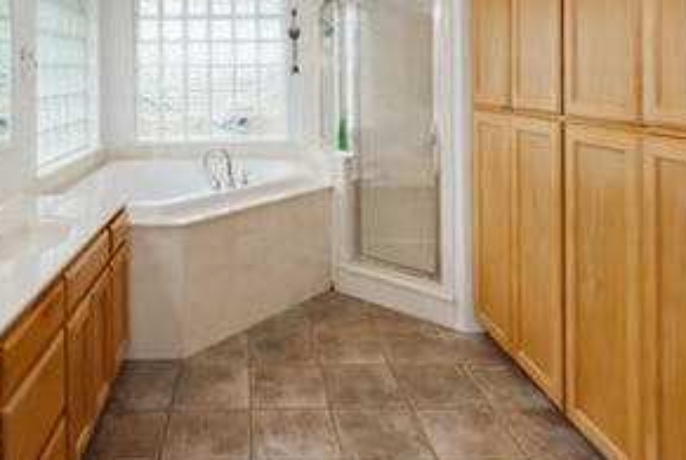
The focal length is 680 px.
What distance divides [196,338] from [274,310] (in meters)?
0.63

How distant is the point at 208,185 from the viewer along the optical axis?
4.76m

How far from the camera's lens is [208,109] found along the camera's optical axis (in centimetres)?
489

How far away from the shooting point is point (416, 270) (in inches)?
161

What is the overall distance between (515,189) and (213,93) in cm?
259

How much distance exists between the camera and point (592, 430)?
2.64m

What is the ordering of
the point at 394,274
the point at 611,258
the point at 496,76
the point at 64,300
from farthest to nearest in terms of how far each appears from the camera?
the point at 394,274, the point at 496,76, the point at 611,258, the point at 64,300

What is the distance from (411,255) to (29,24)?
2.46m

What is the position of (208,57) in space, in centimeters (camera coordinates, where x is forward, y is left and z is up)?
(482, 100, 127)

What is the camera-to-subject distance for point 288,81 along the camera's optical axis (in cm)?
485

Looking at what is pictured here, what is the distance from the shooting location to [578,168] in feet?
8.39

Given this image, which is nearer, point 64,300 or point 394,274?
point 64,300

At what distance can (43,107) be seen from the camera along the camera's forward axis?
350cm

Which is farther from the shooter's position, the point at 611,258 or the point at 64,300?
the point at 611,258

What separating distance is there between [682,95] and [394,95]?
2322mm

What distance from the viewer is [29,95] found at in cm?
305

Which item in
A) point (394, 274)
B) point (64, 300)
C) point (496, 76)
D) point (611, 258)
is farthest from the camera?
point (394, 274)

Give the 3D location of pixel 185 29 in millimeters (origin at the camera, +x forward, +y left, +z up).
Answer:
(4759, 1174, 1480)

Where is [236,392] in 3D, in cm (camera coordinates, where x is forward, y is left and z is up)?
(302, 47, -68)

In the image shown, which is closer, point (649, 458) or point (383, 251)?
point (649, 458)

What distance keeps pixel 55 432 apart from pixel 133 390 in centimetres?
104

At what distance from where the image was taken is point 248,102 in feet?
16.1

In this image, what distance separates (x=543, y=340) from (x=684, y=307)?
96cm
